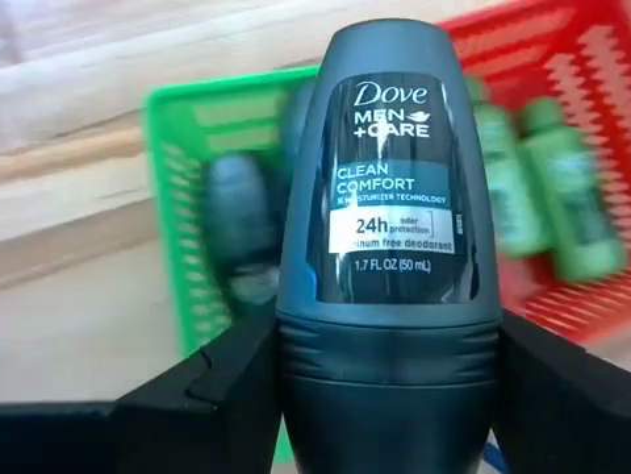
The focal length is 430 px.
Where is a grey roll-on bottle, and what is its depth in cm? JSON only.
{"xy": [391, 298], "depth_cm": 7.7}
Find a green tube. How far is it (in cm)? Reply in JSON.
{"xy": [589, 249], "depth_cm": 21.6}
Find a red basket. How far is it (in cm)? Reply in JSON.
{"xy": [556, 48], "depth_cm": 23.0}
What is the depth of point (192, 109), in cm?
18.2
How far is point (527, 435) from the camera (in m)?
0.077
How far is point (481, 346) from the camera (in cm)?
8.0
